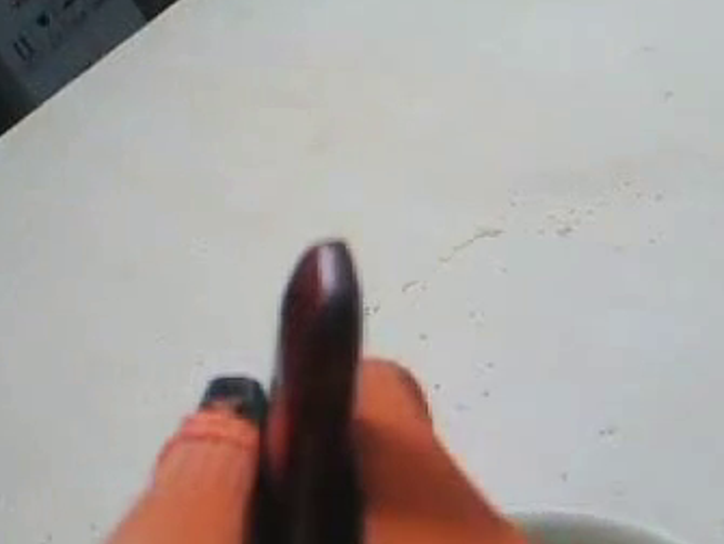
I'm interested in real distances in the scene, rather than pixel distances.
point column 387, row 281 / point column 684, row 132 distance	0.129 m.
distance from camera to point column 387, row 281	0.421 m.
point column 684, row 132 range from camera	0.421 m.
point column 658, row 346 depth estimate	0.349 m.
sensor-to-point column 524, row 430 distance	0.344 m.
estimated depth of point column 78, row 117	0.646 m.
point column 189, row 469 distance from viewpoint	0.095 m.
